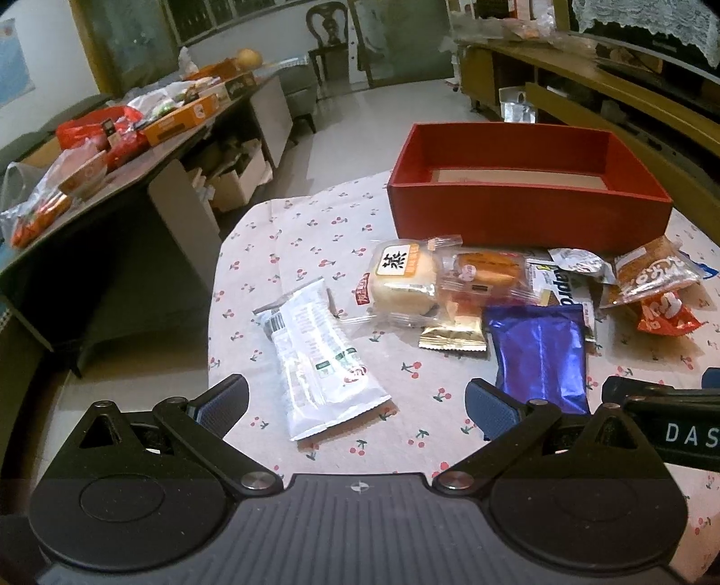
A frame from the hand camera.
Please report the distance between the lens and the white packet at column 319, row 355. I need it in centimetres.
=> 26.2 cm.
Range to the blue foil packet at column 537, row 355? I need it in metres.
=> 0.204 m.
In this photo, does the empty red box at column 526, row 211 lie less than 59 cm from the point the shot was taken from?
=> Yes.
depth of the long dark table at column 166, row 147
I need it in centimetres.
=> 48.6 cm.
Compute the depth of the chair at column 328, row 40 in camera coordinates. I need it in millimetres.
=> 2747 mm.
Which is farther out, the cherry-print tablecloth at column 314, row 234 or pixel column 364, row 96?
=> Pixel column 364, row 96.
